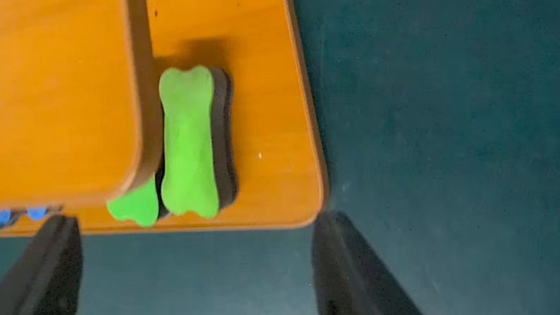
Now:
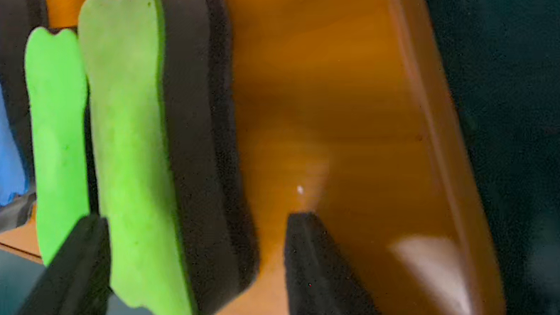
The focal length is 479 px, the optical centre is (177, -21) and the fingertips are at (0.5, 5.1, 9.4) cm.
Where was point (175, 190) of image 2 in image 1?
[213, 157]
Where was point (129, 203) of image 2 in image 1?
[184, 162]
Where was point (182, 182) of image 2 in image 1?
[215, 154]
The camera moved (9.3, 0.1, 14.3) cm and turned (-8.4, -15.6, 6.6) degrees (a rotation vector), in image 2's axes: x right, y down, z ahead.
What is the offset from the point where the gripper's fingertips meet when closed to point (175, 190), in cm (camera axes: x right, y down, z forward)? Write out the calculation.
Same point in image 1: (213, 157)
Lens distortion: small
Without the rotation = (213, 157) rotated by (8.4, 15.6, -6.6) degrees = (363, 76)
Shift in x = 363 − 175 = 188 px
Pixels from centre = 363 − 177 = 186 px
Depth = (focal length × move right − pixels from centre × move ahead) / shift = (479 × 9.3 − 186 × 14.3) / 188 = (4454.7 − 2659.8) / 188 = 1794.9 / 188 = 9.5 cm
Right of the camera ≈ 0.0 cm
Down from the camera ≈ 3.9 cm
Offset = (right, down, depth) − fingertips = (0.0, 3.9, 9.5) − (0.5, 5.1, 9.4) = (-0.5, -1.2, 0.1) cm
Between the fingers? maybe
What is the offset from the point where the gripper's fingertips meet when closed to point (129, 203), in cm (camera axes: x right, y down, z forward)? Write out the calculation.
Same point in image 1: (184, 162)
Lens distortion: small
Without the rotation = (184, 162) rotated by (8.4, 15.6, -6.6) degrees = (332, 82)
Shift in x = 332 − 129 = 203 px
Pixels from centre = 332 − 177 = 155 px
Depth = (focal length × move right − pixels from centre × move ahead) / shift = (479 × 9.3 − 155 × 14.3) / 203 = (4454.7 − 2216.5) / 203 = 2238.2 / 203 = 11.0 cm
Right of the camera ≈ -1.1 cm
Down from the camera ≈ 4.8 cm
Offset = (right, down, depth) − fingertips = (-1.1, 4.8, 11.0) − (0.5, 5.1, 9.4) = (-1.6, -0.3, 1.6) cm
Between the fingers? no
